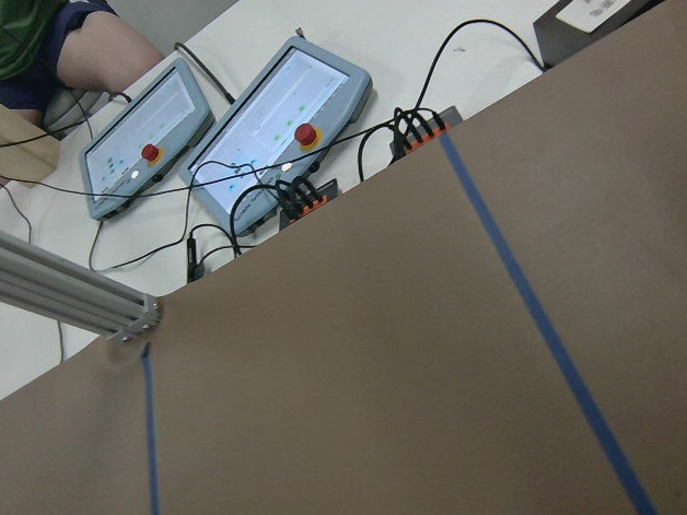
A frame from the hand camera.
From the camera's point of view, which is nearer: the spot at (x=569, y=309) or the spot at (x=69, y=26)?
The spot at (x=569, y=309).

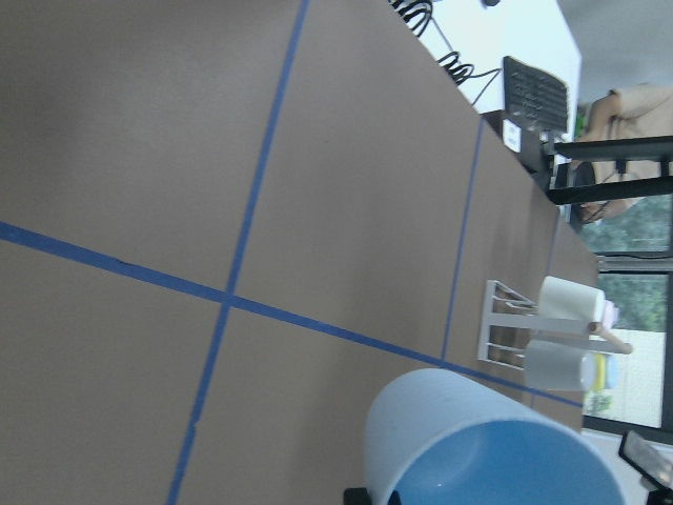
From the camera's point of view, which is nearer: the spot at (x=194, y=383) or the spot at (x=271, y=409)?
The spot at (x=194, y=383).

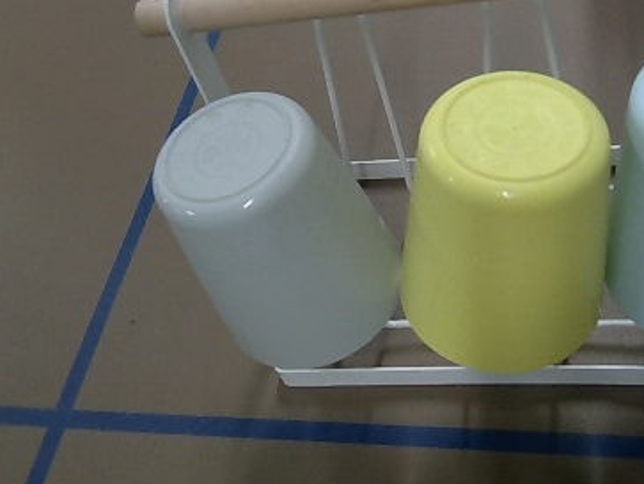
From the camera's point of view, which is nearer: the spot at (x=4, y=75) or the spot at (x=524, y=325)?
The spot at (x=524, y=325).

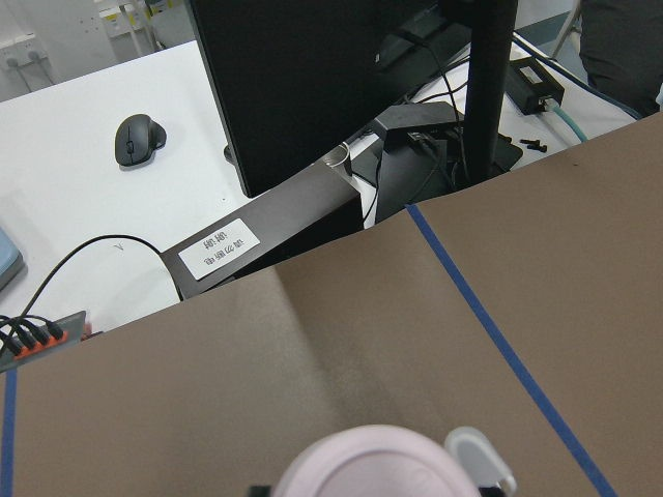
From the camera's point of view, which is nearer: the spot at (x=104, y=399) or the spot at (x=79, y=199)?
The spot at (x=104, y=399).

